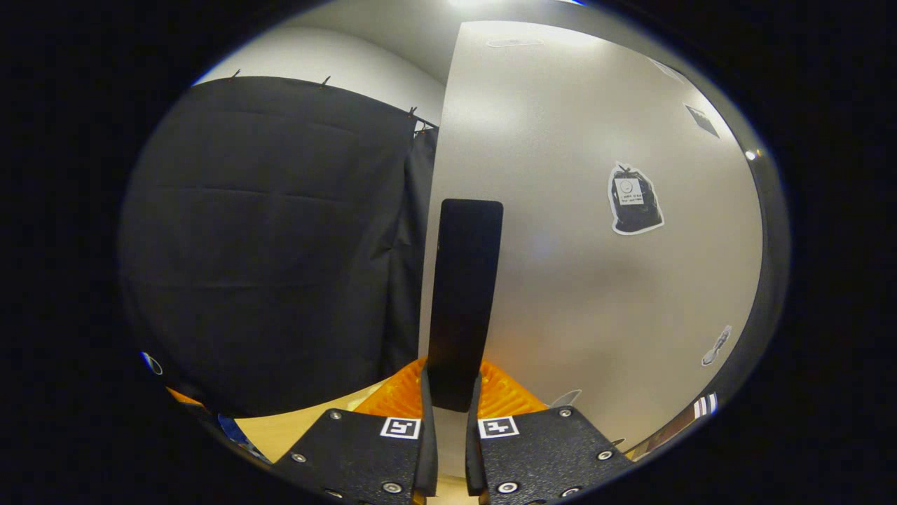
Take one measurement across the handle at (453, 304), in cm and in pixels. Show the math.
Real size ~ 3.5 cm
Opposite edges: (432, 302), (491, 308)
Apparent size = sqrt((491 - 432)**2 + (308 - 302)**2) = 59 px
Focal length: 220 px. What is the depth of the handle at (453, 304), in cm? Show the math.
Distance from the camera = focal length * real size / apparent size = 220 * 3.5 / 59 = 13.1 cm
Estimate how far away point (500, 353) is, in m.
0.159
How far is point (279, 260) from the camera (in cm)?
48.9
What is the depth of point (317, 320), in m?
0.617
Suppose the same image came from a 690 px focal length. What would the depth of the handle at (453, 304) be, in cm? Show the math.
Distance from the camera = focal length * real size / apparent size = 690 * 3.5 / 59 = 40.9 cm
